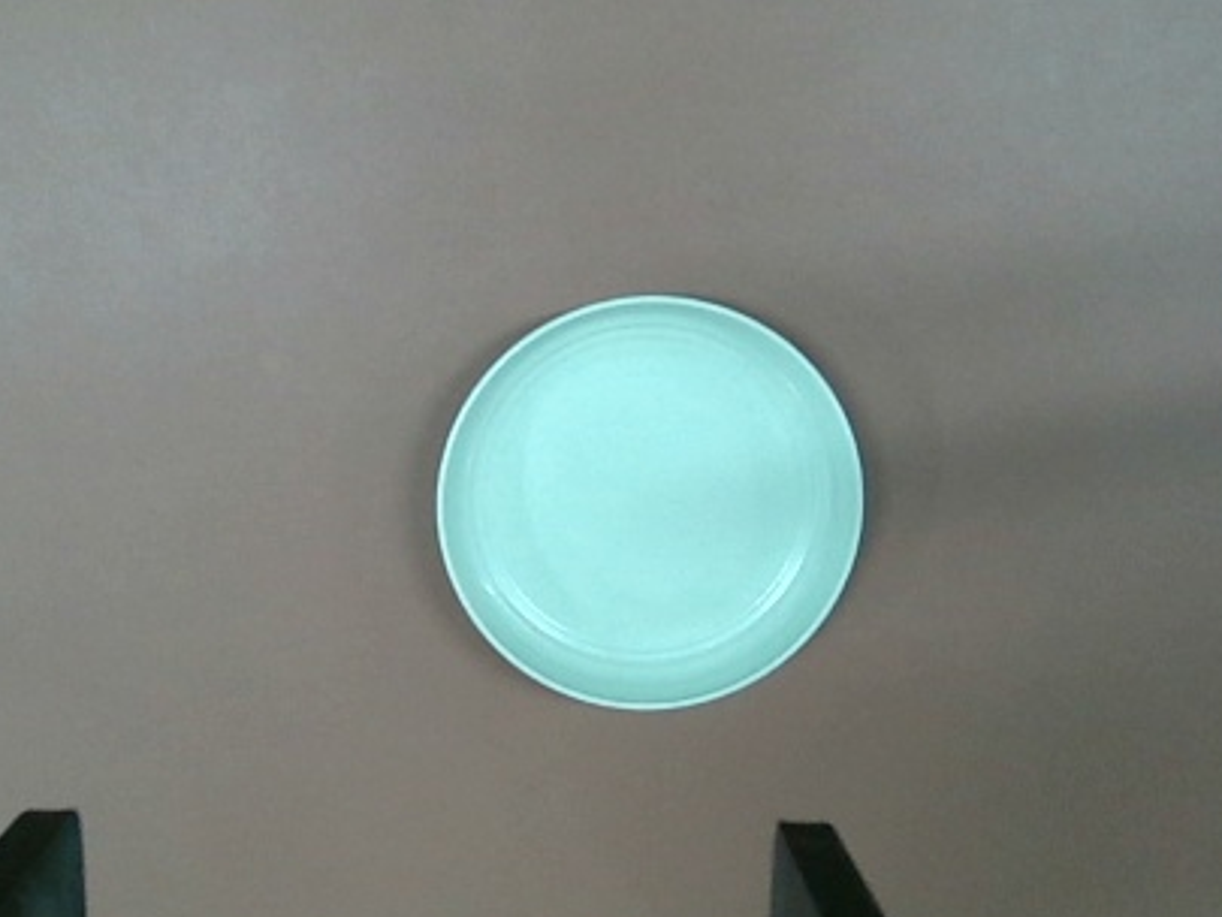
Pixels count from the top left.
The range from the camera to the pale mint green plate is 56.8cm.
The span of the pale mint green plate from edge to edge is 19.9cm.
